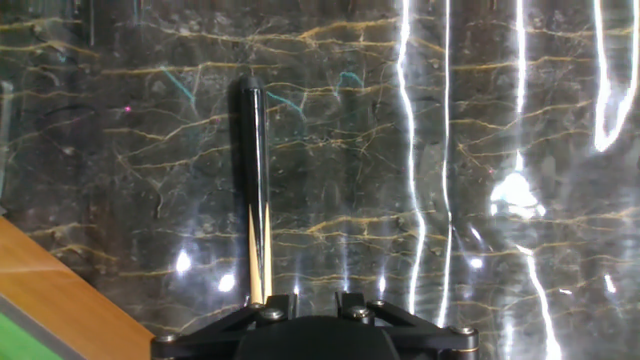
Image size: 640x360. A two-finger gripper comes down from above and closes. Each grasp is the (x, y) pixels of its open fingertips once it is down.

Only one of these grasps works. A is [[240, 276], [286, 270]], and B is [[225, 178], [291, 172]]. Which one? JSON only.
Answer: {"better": "B", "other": "off_balance"}

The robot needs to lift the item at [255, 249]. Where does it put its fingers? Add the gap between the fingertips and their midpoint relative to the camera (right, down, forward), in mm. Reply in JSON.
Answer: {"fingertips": [[235, 190], [283, 188]], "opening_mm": 36, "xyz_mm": [-48, 10, 344]}

